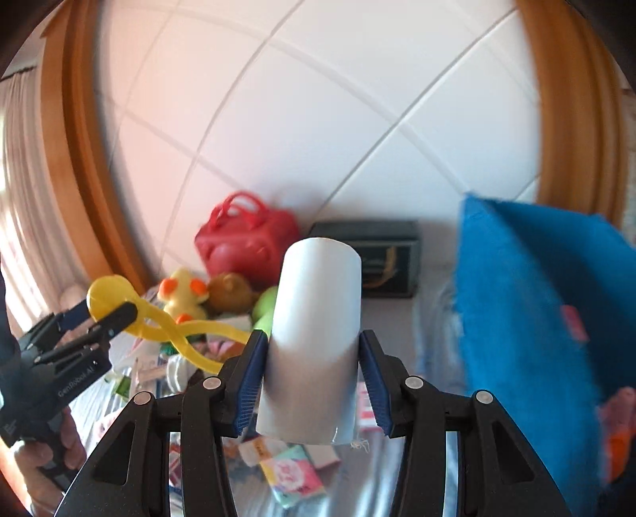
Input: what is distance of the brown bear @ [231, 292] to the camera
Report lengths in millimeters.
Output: 580mm
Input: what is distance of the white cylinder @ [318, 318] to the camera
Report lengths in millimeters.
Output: 110mm
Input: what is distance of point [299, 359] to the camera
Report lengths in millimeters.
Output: 102mm
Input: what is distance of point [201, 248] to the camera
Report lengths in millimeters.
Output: 647mm
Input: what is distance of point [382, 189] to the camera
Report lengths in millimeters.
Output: 654mm
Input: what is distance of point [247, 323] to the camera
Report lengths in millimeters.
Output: 523mm
